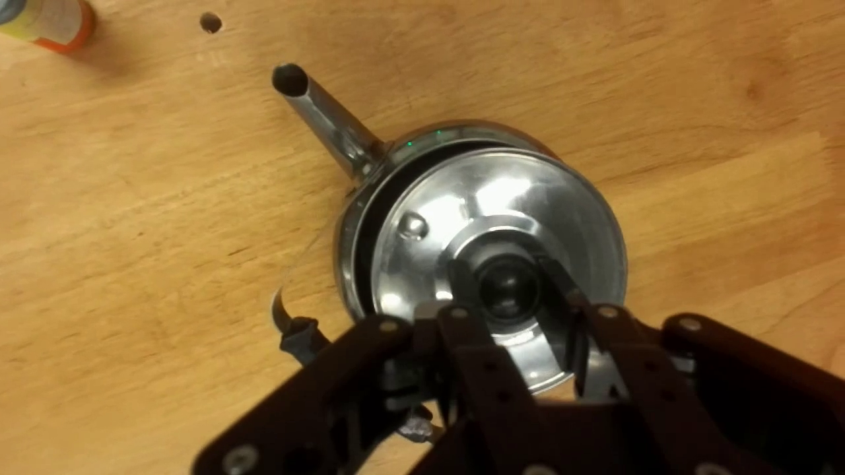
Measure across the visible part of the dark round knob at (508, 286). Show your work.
True size ≈ 2.4 cm
Endpoints: (505, 254), (513, 322)
Apparent size = √((513 - 505)² + (322 - 254)²) = 68 px
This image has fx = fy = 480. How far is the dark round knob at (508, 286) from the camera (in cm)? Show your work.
Depth = focal length × true size / apparent size = 480 × 2.4 / 68 = 16.9 cm
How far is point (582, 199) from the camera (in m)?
0.175
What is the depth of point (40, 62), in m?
0.228
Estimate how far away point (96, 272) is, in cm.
24.5
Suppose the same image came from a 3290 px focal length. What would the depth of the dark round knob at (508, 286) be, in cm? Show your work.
Depth = focal length × true size / apparent size = 3290 × 2.4 / 68 = 116.1 cm
